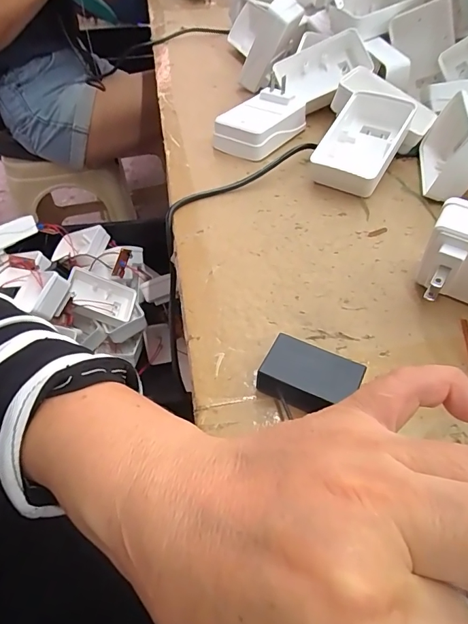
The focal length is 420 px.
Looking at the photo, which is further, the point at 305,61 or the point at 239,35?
the point at 239,35

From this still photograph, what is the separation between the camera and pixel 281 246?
298mm

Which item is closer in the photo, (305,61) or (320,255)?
(320,255)

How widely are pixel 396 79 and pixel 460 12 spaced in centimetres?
11.7

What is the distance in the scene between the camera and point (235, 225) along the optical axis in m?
0.316

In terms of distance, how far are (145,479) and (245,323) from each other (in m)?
0.129

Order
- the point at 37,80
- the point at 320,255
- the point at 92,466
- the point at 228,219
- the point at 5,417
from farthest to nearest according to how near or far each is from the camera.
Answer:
the point at 37,80, the point at 228,219, the point at 320,255, the point at 5,417, the point at 92,466

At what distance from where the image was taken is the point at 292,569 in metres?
0.094

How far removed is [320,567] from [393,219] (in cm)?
27.9

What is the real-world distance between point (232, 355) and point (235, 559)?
0.449 feet

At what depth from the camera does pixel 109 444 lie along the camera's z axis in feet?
0.487

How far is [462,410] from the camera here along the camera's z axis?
14.0 cm

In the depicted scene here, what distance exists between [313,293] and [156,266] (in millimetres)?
473

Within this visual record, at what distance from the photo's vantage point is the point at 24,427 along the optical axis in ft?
0.552

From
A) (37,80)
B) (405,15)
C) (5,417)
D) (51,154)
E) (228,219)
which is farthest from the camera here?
(51,154)

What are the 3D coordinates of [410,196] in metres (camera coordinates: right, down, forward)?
(0.144, -0.095, 0.340)

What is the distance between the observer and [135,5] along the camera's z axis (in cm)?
83.8

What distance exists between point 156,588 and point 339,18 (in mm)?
513

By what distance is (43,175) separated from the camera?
41.18 inches

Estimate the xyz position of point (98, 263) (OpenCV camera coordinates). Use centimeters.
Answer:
(-18.5, -6.7, 57.2)

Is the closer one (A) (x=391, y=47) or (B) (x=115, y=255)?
(A) (x=391, y=47)

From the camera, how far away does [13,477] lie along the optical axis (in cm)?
17.2

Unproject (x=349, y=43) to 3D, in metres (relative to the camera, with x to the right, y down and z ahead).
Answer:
(0.119, -0.276, 0.428)
